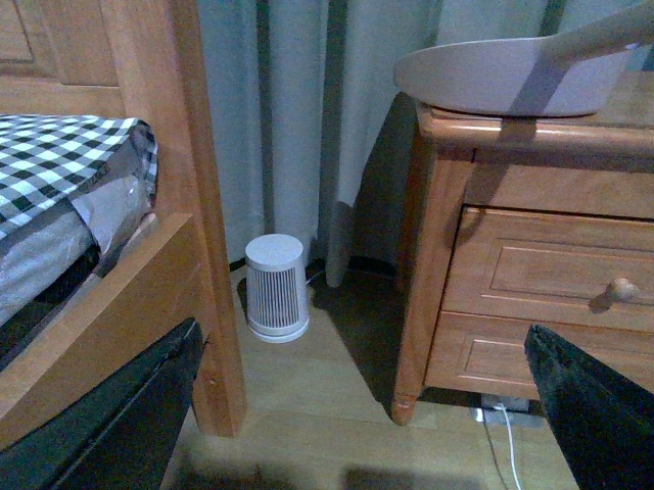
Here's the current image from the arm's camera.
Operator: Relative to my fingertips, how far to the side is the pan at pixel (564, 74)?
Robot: right by 7.3 inches
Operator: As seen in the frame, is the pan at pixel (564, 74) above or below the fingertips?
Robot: above
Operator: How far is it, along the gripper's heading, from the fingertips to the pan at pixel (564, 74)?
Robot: roughly 11.0 inches
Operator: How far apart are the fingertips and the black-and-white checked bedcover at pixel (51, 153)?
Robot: roughly 11.4 inches
